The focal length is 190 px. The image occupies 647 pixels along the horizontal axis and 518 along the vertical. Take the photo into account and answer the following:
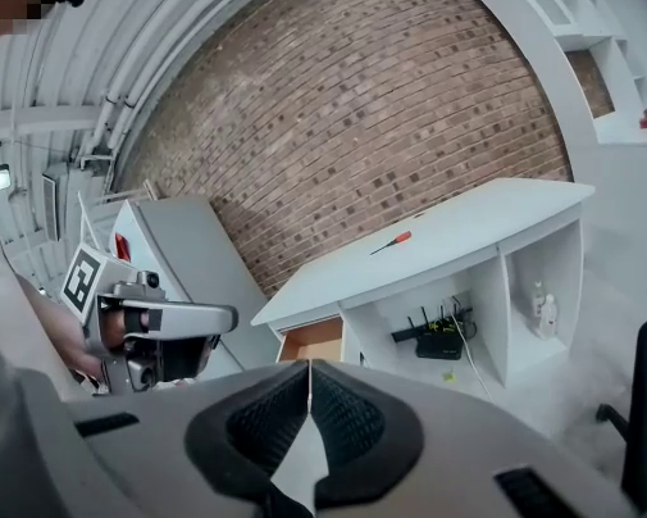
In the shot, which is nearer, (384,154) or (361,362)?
(361,362)

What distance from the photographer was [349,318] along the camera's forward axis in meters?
0.66

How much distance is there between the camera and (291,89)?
2.899 feet

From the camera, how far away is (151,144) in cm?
119.4

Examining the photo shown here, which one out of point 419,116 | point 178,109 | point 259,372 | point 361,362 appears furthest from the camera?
point 178,109

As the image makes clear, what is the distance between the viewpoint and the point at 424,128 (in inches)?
32.26

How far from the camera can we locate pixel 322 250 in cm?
117.8

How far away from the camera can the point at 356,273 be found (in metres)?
0.64

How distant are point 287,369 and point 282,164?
3.798 feet

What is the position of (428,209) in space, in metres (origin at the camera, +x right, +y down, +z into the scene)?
(0.543, -0.255, 0.927)

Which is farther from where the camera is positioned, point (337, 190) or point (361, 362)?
point (337, 190)

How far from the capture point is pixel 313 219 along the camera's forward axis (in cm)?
112.5

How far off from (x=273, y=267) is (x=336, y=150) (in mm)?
838

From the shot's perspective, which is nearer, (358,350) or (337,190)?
(358,350)

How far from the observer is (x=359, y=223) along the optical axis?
3.503 ft

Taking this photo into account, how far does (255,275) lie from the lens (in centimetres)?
137.2

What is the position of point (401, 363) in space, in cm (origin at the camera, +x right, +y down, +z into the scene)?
(47.4, 61.7, 103.4)

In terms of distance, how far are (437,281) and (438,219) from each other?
1.346 feet

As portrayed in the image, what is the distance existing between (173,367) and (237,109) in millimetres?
1395

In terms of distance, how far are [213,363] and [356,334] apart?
0.81 meters

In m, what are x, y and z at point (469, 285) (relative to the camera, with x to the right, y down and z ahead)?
(0.769, 0.132, 0.890)

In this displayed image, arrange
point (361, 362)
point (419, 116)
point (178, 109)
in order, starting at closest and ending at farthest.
1. point (361, 362)
2. point (419, 116)
3. point (178, 109)

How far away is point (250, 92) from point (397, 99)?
85.3 centimetres
